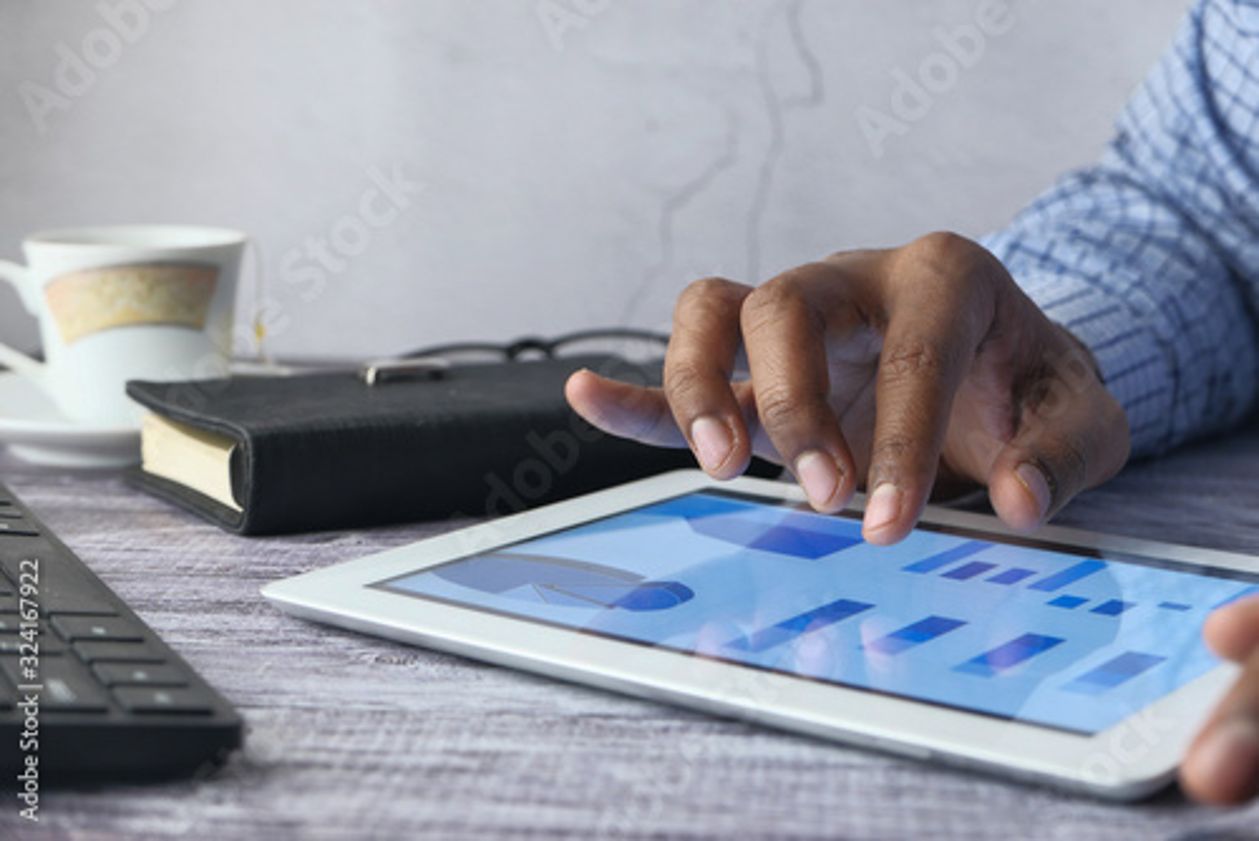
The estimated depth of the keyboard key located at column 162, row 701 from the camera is 469 mm.
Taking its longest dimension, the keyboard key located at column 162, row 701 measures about 21 mm.
